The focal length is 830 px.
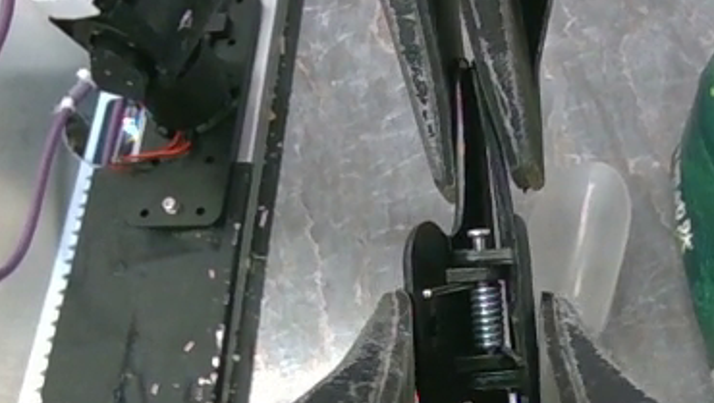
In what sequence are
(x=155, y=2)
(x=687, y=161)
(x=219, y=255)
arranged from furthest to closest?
(x=219, y=255) > (x=155, y=2) > (x=687, y=161)

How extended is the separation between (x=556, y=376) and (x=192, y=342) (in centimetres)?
46.3

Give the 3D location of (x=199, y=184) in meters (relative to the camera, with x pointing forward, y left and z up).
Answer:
(0.596, 0.104, 0.012)

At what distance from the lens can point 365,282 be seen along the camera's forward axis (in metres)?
0.543

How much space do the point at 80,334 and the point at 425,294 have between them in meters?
0.473

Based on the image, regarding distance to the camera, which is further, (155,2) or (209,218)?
(209,218)

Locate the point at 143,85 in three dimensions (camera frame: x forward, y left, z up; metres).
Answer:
(0.545, 0.129, 0.072)

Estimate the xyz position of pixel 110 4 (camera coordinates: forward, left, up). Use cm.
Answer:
(49.5, 13.4, 11.0)

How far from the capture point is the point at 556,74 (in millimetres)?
576

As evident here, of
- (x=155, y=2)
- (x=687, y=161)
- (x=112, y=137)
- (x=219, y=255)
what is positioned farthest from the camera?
(x=112, y=137)

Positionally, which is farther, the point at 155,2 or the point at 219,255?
the point at 219,255

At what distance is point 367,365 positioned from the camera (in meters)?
0.110

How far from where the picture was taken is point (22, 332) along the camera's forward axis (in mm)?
588

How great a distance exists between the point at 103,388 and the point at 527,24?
1.480 ft

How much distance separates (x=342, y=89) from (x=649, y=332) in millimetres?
280

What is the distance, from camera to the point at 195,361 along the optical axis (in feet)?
1.794

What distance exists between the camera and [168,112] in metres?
0.588

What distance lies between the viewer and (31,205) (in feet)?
2.083

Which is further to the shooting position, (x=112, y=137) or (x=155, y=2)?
(x=112, y=137)

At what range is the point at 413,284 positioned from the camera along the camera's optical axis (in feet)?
0.480

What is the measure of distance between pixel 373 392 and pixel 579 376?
0.085 ft

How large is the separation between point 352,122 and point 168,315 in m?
0.179

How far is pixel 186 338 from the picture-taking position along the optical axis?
556mm
